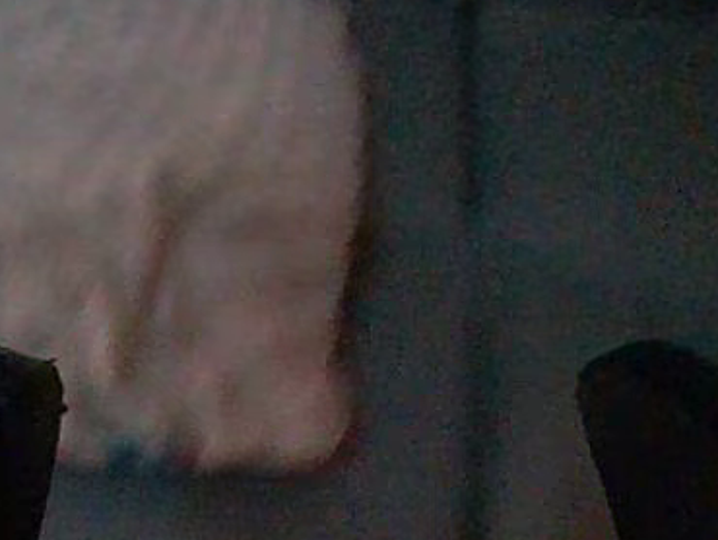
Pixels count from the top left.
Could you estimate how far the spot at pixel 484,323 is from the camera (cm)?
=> 25.0 cm
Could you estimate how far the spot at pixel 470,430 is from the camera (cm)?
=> 21.5 cm
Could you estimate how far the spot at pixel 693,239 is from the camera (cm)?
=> 30.1 cm
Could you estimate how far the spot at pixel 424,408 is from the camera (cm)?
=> 21.9 cm
